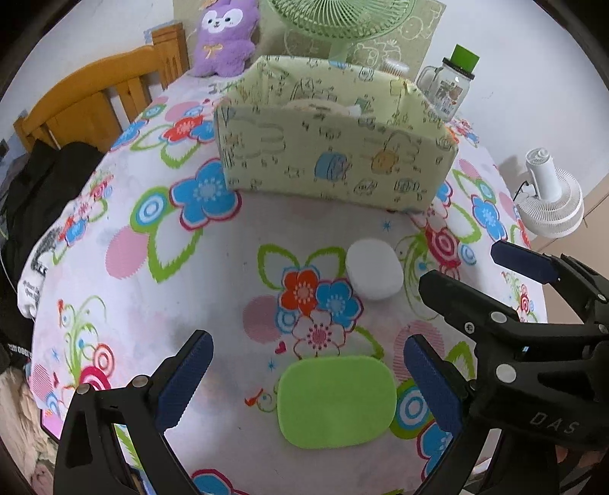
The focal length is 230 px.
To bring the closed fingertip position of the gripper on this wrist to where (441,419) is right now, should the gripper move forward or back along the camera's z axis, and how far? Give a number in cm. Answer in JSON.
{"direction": "back", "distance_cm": 7.0}

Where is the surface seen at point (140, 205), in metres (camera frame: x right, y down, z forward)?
(-0.181, -0.066, 0.201)

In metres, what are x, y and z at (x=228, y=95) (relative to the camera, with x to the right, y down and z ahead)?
(-0.061, -0.134, 0.140)

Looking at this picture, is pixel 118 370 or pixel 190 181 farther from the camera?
pixel 190 181

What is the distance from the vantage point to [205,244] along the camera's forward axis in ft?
0.63

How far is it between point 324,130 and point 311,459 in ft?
0.81

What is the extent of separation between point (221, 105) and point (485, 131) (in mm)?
759

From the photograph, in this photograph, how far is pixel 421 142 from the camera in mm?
145

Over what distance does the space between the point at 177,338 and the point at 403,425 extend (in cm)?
19.9

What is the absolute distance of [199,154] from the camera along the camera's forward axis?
0.779 ft

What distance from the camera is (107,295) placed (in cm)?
16.0

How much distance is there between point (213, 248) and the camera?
193mm

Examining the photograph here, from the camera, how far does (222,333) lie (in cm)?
16.7

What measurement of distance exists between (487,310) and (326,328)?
0.12m

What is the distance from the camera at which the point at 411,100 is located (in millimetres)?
210

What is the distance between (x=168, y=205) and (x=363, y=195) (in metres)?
0.20

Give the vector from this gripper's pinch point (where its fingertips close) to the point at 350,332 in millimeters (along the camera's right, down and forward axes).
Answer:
(35, 18, 48)

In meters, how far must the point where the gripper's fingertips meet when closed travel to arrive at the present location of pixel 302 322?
0.05

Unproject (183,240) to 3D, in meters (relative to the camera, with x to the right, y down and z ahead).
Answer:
(-0.113, -0.023, 0.192)

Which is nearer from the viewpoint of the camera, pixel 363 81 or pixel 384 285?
pixel 384 285

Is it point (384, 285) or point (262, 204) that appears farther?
point (262, 204)

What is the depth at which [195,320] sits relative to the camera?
6.59 inches

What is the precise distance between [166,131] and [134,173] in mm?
88

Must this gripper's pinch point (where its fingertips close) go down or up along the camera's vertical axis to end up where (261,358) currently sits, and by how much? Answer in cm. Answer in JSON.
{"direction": "down", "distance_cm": 3.4}

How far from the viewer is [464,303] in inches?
3.15
